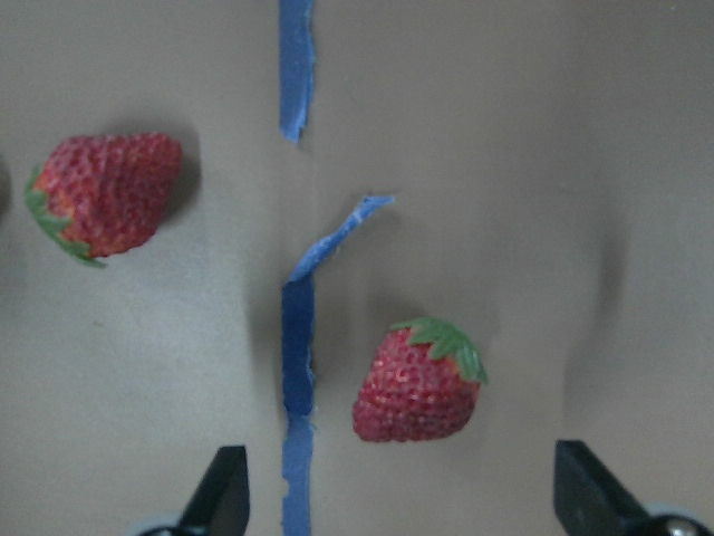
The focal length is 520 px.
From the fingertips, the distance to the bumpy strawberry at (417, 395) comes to 1.5 in.
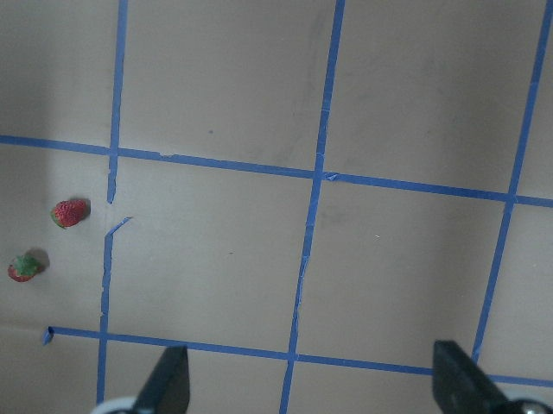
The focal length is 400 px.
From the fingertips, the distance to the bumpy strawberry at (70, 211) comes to 15.7 in.
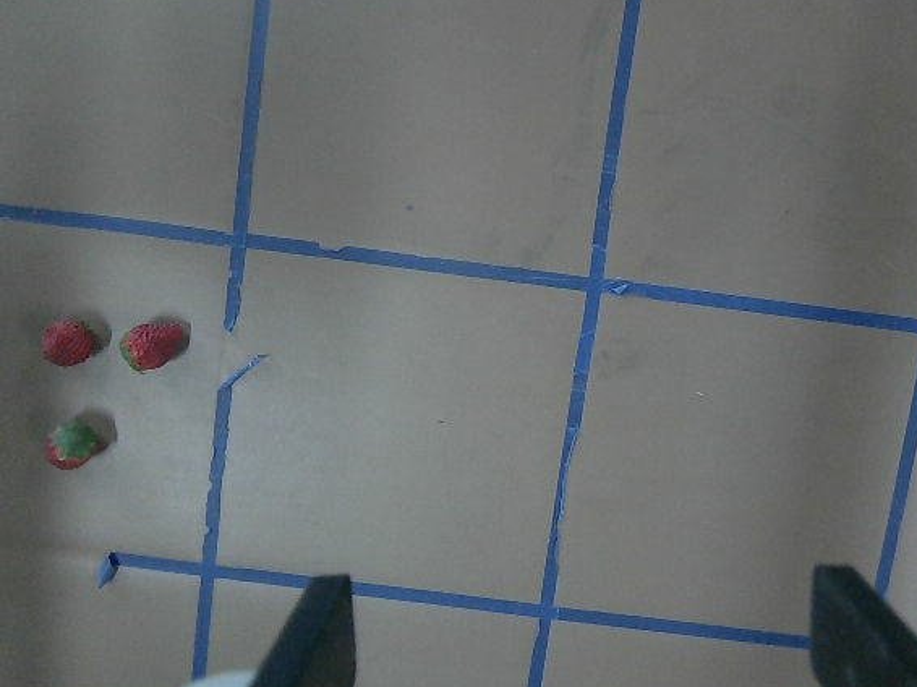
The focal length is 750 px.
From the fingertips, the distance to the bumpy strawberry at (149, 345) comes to 16.5 in.
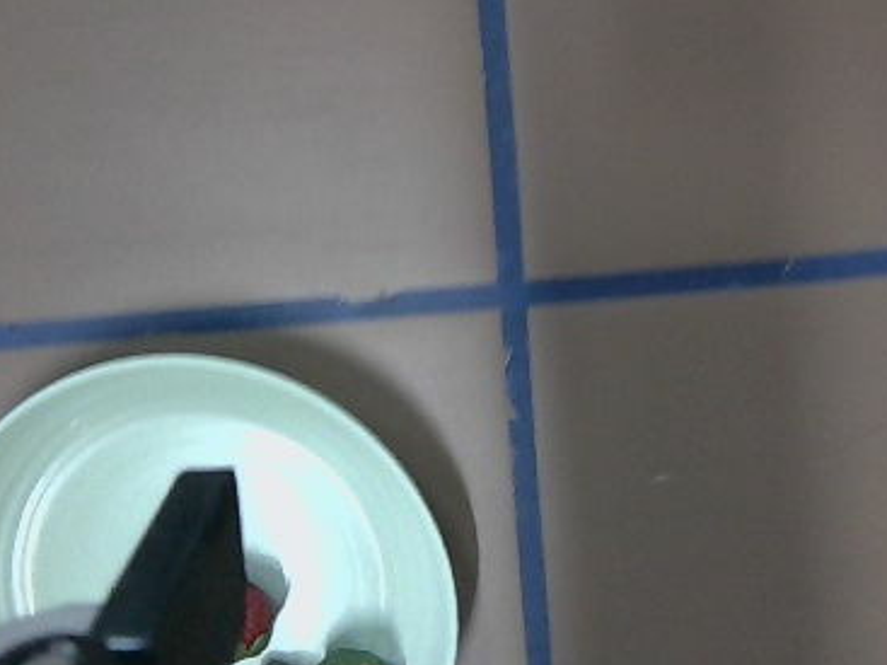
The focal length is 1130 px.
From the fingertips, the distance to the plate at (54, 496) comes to 12.8 in.
